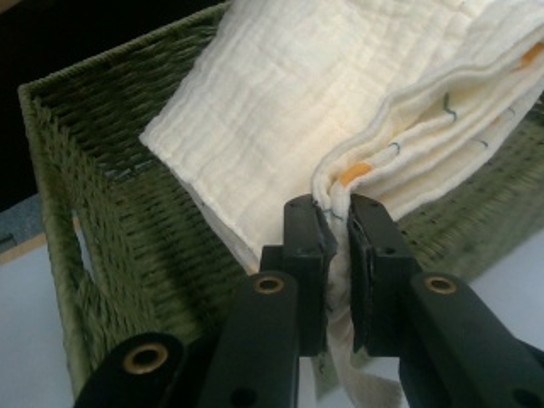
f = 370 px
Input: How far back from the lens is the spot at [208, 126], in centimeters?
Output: Approx. 16.1 cm.
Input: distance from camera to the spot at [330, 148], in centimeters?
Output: Approx. 12.9 cm.
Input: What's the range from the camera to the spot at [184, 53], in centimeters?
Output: Approx. 30.4 cm.
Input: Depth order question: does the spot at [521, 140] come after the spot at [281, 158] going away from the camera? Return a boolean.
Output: True
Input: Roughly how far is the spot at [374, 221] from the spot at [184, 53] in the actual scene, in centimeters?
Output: Approx. 26.9 cm.
